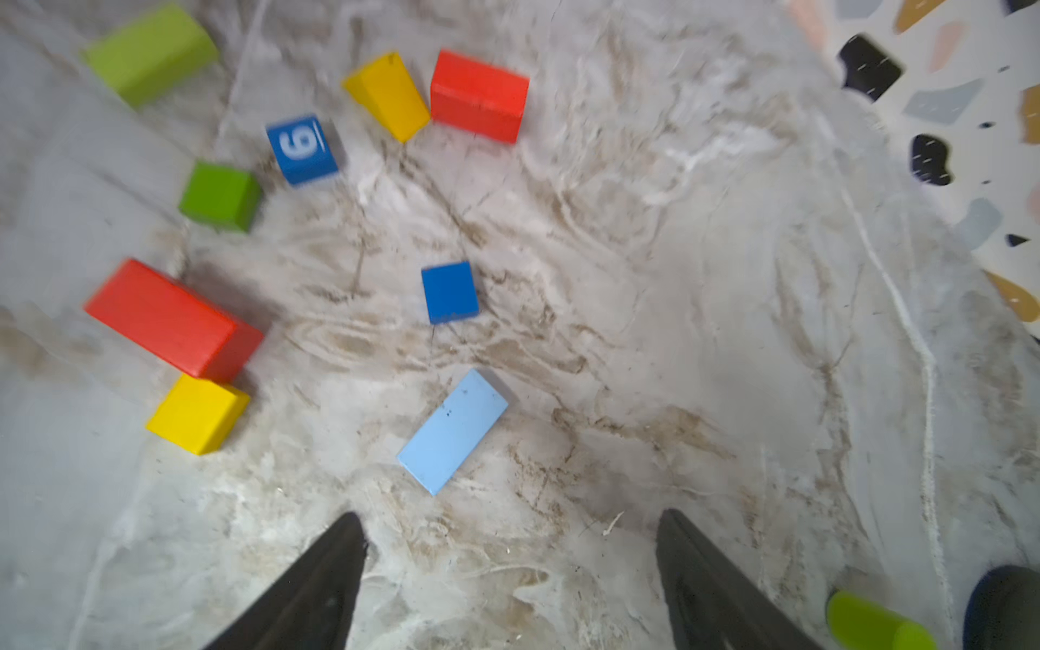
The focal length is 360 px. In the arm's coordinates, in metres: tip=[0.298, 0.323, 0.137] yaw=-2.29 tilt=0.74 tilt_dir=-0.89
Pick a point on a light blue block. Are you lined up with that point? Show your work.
Light blue block: pixel (442, 443)
Going straight down, the gripper lands at: (474, 471)
Error right in the image ≈ -0.019 m
Error up in the image ≈ 0.015 m
Image right, in the arm's axes = (cos(yaw), sin(yaw)) = (cos(-2.29), sin(-2.29)) = (-0.659, -0.752)
Image up, in the arm's axes = (-sin(yaw), cos(yaw)) = (0.752, -0.659)
Move = error right * image right + error up * image up = -0.019 * (-0.659, -0.752) + 0.015 * (0.752, -0.659) = (0.024, 0.004) m
New position = tip + move = (0.298, 0.323) + (0.024, 0.004) = (0.322, 0.327) m
Distance to move = sqrt(0.024^2 + 0.004^2) = 0.024 m
Lined up (within 0.02 m)? 0.024 >= 0.02, so no
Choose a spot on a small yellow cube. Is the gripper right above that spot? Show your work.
Small yellow cube: pixel (200, 409)
Going straight down, the gripper lands at: (474, 471)
Error right in the image ≈ -0.138 m
Error up in the image ≈ 0.032 m
Image right, in the arm's axes = (cos(yaw), sin(yaw)) = (cos(-2.29), sin(-2.29)) = (-0.659, -0.752)
Image up, in the arm's axes = (-sin(yaw), cos(yaw)) = (0.752, -0.659)
Move = error right * image right + error up * image up = -0.138 * (-0.659, -0.752) + 0.032 * (0.752, -0.659) = (0.115, 0.083) m
New position = tip + move = (0.298, 0.323) + (0.115, 0.083) = (0.413, 0.406) m
Distance to move = sqrt(0.115^2 + 0.083^2) = 0.142 m
Lined up (within 0.02 m)? 0.142 >= 0.02, so no
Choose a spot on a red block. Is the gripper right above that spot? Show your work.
Red block: pixel (200, 339)
Going straight down, the gripper lands at: (474, 471)
Error right in the image ≈ -0.135 m
Error up in the image ≈ 0.062 m
Image right, in the arm's axes = (cos(yaw), sin(yaw)) = (cos(-2.29), sin(-2.29)) = (-0.659, -0.752)
Image up, in the arm's axes = (-sin(yaw), cos(yaw)) = (0.752, -0.659)
Move = error right * image right + error up * image up = -0.135 * (-0.659, -0.752) + 0.062 * (0.752, -0.659) = (0.136, 0.061) m
New position = tip + move = (0.298, 0.323) + (0.136, 0.061) = (0.434, 0.384) m
Distance to move = sqrt(0.136^2 + 0.061^2) = 0.149 m
Lined up (within 0.02 m)? 0.149 >= 0.02, so no
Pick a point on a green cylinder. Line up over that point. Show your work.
Green cylinder: pixel (864, 626)
Going straight down, the gripper lands at: (474, 471)
Error right in the image ≈ 0.228 m
Error up in the image ≈ -0.082 m
Image right, in the arm's axes = (cos(yaw), sin(yaw)) = (cos(-2.29), sin(-2.29)) = (-0.659, -0.752)
Image up, in the arm's axes = (-sin(yaw), cos(yaw)) = (0.752, -0.659)
Move = error right * image right + error up * image up = 0.228 * (-0.659, -0.752) + (-0.082) * (0.752, -0.659) = (-0.212, -0.117) m
New position = tip + move = (0.298, 0.323) + (-0.212, -0.117) = (0.086, 0.206) m
Distance to move = sqrt((-0.212)^2 + (-0.117)^2) = 0.242 m
Lined up to begin with (within 0.02 m)? 0.242 >= 0.02, so no
